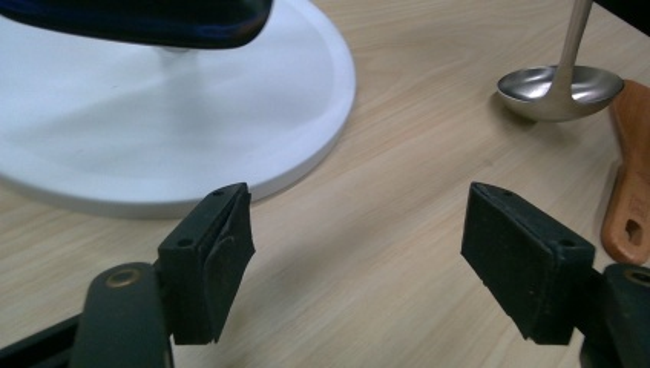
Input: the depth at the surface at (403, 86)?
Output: 22.5 cm
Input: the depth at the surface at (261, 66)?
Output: 18.6 cm
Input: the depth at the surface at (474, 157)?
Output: 20.2 cm
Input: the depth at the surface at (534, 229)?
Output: 7.2 cm
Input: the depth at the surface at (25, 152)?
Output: 12.5 cm
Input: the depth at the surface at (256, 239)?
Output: 14.0 cm
